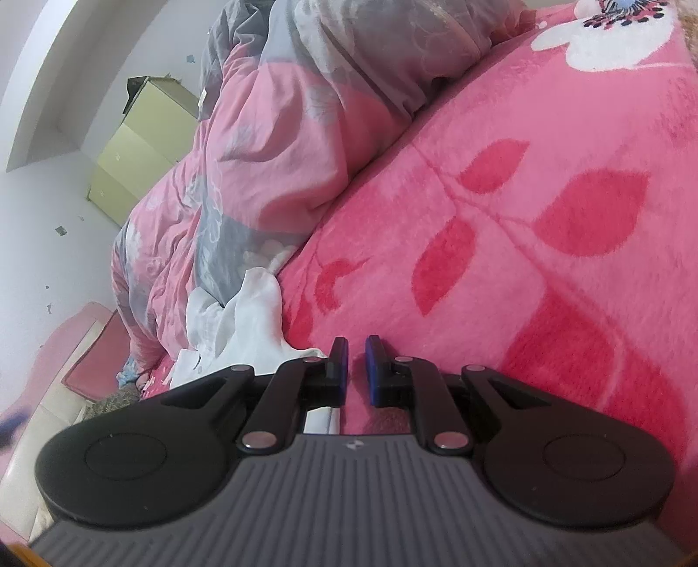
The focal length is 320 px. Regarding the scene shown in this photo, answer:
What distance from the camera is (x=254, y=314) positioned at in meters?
0.300

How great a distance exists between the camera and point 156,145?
177.7cm

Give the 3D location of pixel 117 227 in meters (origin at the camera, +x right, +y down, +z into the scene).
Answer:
(-1.840, -0.350, 2.034)

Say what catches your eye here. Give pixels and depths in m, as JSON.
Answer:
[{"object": "pink blanket", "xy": [523, 217], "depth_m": 0.135}]

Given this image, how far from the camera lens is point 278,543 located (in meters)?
0.032

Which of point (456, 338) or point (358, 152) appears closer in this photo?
point (456, 338)

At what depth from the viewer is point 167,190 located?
29.71 inches

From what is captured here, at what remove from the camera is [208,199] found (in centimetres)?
40.7

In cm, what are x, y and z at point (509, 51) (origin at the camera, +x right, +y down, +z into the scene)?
(17.6, -25.2, 28.2)

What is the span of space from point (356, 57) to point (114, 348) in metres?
1.696

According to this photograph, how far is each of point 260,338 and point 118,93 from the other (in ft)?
9.669

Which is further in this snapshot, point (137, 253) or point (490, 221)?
point (137, 253)

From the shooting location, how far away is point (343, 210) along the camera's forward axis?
1.129ft

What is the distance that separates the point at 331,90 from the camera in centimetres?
30.2

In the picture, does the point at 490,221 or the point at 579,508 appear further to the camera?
the point at 490,221

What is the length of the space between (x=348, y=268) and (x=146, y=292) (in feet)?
2.643

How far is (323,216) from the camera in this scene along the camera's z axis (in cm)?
37.2

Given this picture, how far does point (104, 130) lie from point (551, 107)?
10.280 feet
